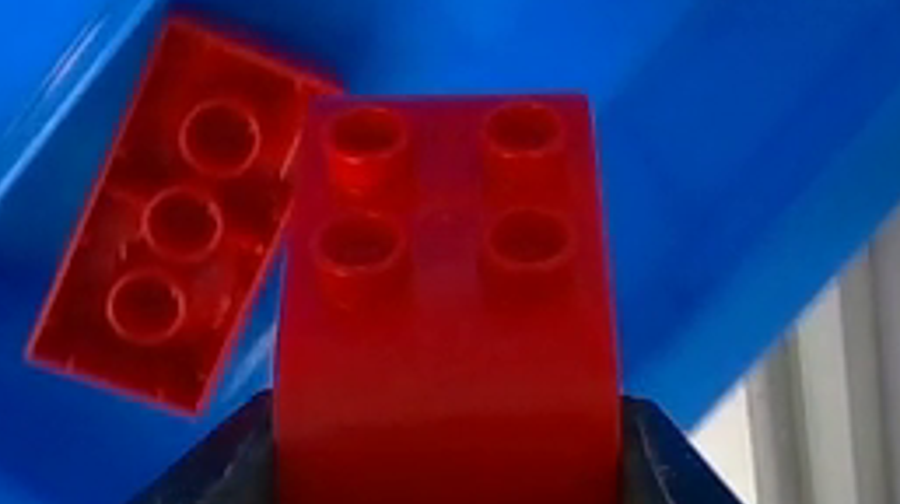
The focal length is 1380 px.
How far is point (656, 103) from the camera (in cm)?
24.2
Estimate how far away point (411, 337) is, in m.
0.135
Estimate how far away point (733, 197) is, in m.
0.197
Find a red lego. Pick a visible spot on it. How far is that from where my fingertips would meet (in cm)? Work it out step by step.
Where the fingertips would meet: at (455, 426), depth ~ 14.9 cm
Red lego: at (450, 428), depth ~ 13.0 cm
Forward = object depth - fingertip depth = 13.0 - 14.9 = -1.9 cm
Right of the fingertips ~ 0.0 cm
Down from the fingertips ~ -0.2 cm
Straight-line distance = sqrt(forward**2 + right**2 + down**2) = sqrt((-1.9)**2 + 0.0**2 + (-0.2)**2) = 1.9 cm
